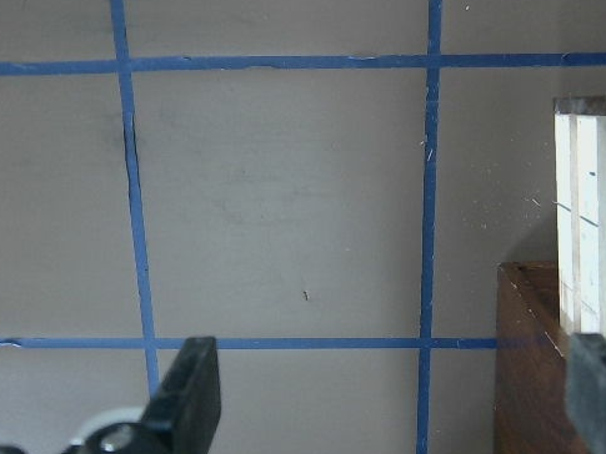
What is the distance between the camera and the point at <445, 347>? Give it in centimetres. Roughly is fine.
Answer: 50
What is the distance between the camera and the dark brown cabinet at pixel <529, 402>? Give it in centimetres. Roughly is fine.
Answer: 40
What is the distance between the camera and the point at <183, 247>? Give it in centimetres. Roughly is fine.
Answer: 49
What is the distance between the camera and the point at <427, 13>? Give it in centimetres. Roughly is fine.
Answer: 42
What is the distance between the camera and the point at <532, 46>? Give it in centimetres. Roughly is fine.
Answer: 42
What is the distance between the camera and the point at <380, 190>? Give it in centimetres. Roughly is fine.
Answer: 46
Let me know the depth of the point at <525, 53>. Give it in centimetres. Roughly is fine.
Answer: 42
